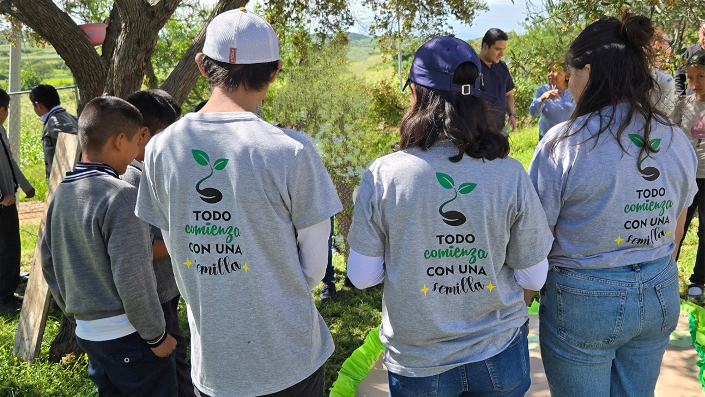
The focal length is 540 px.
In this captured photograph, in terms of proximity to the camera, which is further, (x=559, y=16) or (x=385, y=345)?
(x=559, y=16)

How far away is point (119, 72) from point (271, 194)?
2451 millimetres

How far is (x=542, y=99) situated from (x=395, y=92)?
292 cm

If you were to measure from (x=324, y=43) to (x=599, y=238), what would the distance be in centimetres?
458

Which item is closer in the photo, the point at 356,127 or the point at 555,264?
the point at 555,264

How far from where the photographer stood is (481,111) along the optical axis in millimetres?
1571

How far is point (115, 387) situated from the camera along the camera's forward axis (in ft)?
7.48

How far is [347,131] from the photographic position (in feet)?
16.4

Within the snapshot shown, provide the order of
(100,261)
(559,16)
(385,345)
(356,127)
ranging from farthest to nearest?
(356,127) > (559,16) > (100,261) > (385,345)

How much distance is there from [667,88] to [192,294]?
3674 mm

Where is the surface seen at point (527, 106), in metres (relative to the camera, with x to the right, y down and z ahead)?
(4.93, -2.58, 15.09)

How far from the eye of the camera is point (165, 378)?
2.26 m

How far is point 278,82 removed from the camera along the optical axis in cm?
814

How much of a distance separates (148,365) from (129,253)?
1.67 ft

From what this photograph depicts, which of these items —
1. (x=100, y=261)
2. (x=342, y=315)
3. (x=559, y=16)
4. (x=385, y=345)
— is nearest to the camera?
(x=385, y=345)

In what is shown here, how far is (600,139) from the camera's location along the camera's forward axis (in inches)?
68.5

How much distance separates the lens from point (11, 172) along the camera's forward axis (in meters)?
4.75

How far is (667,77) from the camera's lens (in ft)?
12.6

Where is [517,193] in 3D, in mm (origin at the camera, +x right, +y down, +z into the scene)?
(472, -15, 1532)

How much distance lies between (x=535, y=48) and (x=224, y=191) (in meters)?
6.11

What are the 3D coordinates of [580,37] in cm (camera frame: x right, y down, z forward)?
(78, -55, 185)

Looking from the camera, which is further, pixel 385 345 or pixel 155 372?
pixel 155 372

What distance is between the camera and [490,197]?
4.92 feet
